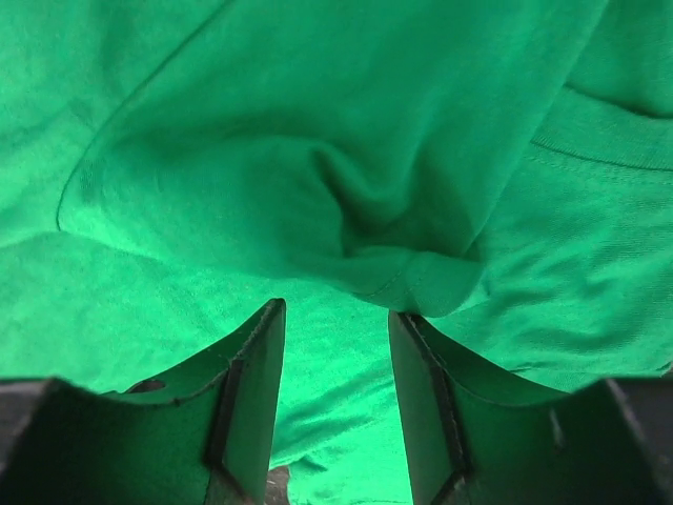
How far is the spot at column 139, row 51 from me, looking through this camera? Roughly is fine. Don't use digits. twelve centimetres
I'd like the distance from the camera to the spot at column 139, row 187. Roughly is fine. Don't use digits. thirteen centimetres
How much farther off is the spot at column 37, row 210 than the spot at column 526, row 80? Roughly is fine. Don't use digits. three centimetres
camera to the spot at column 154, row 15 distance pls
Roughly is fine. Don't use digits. eleven centimetres
